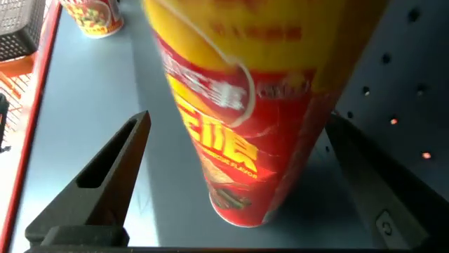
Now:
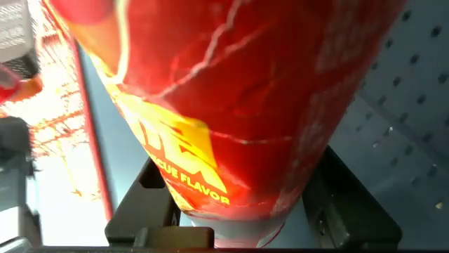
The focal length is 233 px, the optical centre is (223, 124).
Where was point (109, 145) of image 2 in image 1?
[47, 127]
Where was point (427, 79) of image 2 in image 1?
[391, 87]
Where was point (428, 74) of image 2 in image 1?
[392, 78]
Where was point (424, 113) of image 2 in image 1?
[388, 137]
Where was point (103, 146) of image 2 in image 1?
[41, 127]
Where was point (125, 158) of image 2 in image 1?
[58, 143]
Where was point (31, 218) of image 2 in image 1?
out of view
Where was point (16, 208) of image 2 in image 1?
out of view
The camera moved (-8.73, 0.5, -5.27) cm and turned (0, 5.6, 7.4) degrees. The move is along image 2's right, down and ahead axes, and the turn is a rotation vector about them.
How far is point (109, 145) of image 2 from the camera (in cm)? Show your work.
Same point in image 1: (47, 127)
Lens distortion: small
Corrected for the turn = (47, 127) rotated by (0, -5.6, -7.4) degrees = (10, 153)
Parallax in x = 10 − 109 = -99 px
Pixels from centre = 10 − 223 = -213 px
Depth = (focal length × move right − pixels from centre × move ahead) ÷ parallax = (233 × (-8.73) − (-213) × (-5.27)) ÷ (-99) = (-2034.09 − 1122.51) ÷ (-99) = -3156.6 ÷ (-99) = 31.9 cm
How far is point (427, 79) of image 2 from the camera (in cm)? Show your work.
Same point in image 1: (391, 87)
Lens distortion: small
Corrected for the turn = (391, 87) rotated by (0, -5.6, -7.4) degrees = (353, 71)
Parallax in x = 353 − 427 = -74 px
Pixels from centre = 353 − 223 = 130 px
Depth = (focal length × move right − pixels from centre × move ahead) ÷ parallax = (233 × (-8.73) − 130 × (-5.27)) ÷ (-74) = (-2034.09 − (-685.1)) ÷ (-74) = -1348.99 ÷ (-74) = 18.2 cm
